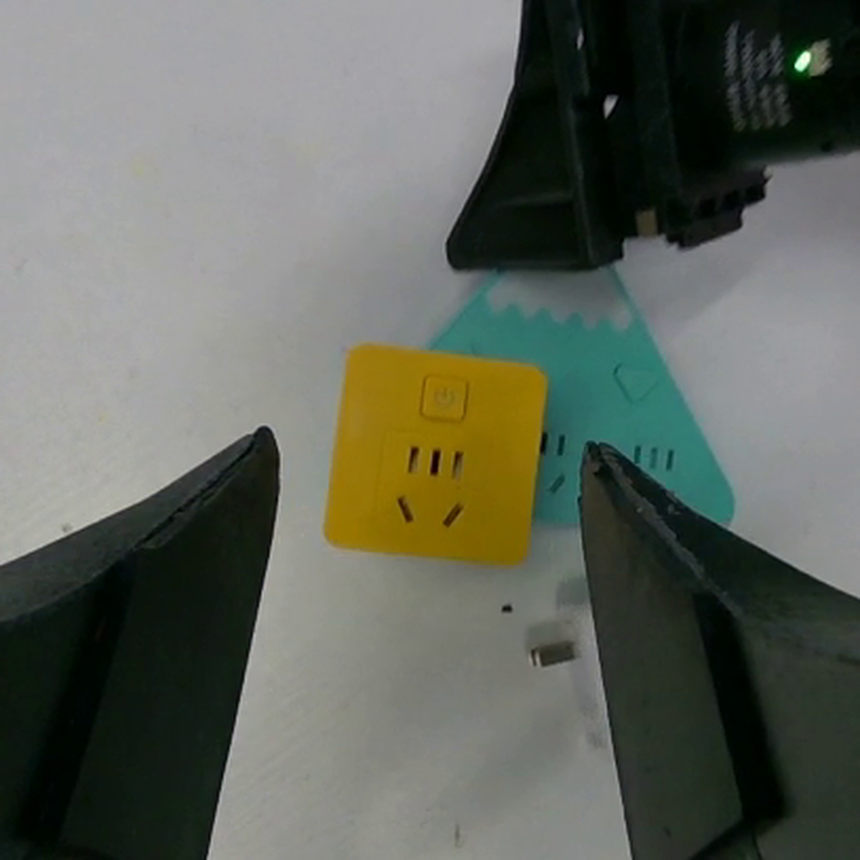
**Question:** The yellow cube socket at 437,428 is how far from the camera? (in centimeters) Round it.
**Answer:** 24 centimeters

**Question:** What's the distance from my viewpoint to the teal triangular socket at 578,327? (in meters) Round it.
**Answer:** 0.31 meters

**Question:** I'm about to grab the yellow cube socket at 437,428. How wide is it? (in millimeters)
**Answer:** 57 millimeters

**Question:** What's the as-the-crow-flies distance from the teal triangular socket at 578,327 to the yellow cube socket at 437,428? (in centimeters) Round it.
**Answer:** 9 centimeters

